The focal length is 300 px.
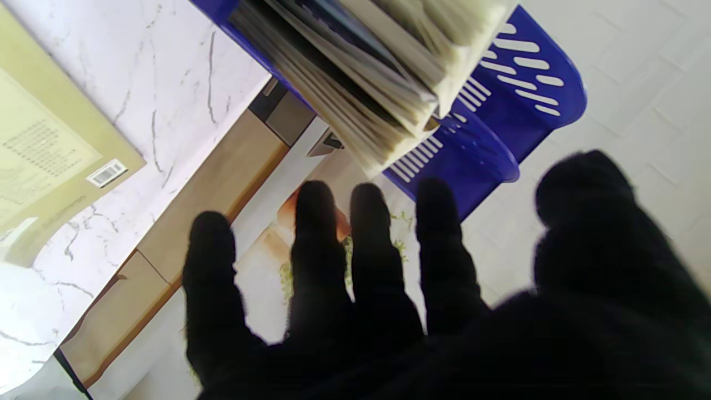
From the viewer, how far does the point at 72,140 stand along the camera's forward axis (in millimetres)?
229

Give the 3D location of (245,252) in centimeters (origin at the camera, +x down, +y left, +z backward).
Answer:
(10.0, 19.3, -58.0)

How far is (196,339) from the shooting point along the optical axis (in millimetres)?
83

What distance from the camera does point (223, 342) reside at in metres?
0.082

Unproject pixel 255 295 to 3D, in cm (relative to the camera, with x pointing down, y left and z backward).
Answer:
(18.4, 17.7, -58.8)

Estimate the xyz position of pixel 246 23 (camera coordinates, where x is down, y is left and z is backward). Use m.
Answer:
(-0.076, 0.043, -0.130)

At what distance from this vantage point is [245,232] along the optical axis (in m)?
0.574

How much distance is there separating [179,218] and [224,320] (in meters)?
0.595

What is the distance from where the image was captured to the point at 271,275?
0.573 m

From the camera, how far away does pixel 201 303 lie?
0.288 feet

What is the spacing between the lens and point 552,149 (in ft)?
1.466

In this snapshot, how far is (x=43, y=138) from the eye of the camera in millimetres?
210

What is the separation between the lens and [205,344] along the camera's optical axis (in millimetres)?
82
